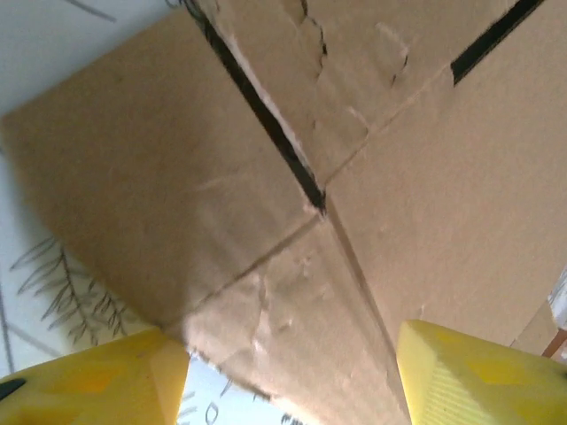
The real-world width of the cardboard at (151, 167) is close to 4.7 cm.
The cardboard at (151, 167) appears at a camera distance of 7.1 cm.
